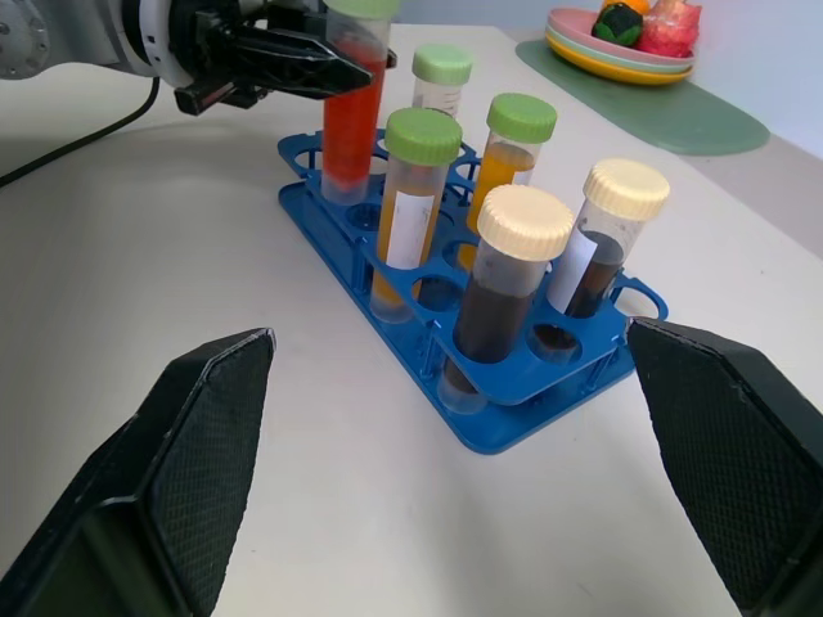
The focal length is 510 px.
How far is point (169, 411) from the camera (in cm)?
6.5
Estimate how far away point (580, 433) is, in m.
0.259
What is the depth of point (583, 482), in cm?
23.9
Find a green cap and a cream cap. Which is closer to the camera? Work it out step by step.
Green cap: at (524, 118), depth ≈ 24.5 cm
Cream cap: at (524, 221), depth ≈ 17.9 cm
Comparison: 17.9 < 24.5
Closer: cream cap
